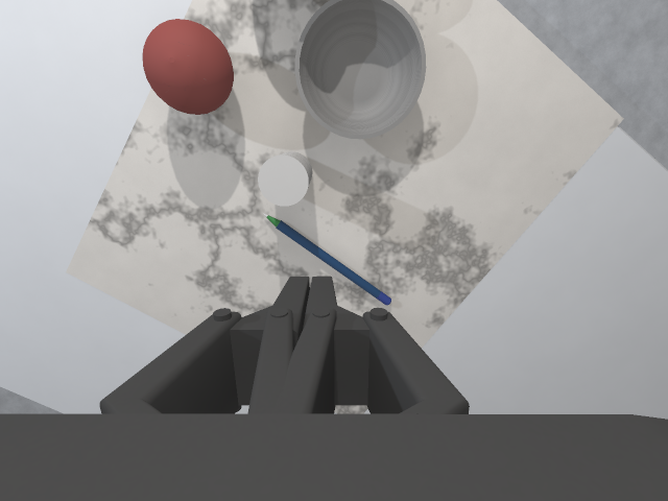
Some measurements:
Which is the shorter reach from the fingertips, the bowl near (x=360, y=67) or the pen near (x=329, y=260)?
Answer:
the pen
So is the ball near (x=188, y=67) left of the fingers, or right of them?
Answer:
left
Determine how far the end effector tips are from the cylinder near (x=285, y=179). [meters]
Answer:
0.12 meters
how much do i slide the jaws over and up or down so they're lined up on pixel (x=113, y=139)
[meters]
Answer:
left by 0.17 meters, then up by 0.06 meters
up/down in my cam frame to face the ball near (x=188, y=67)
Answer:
up
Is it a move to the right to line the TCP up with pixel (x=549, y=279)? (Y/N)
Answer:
Y
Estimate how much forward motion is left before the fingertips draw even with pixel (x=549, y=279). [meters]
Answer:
0.18 meters
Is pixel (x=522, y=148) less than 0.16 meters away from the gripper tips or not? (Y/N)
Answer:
N
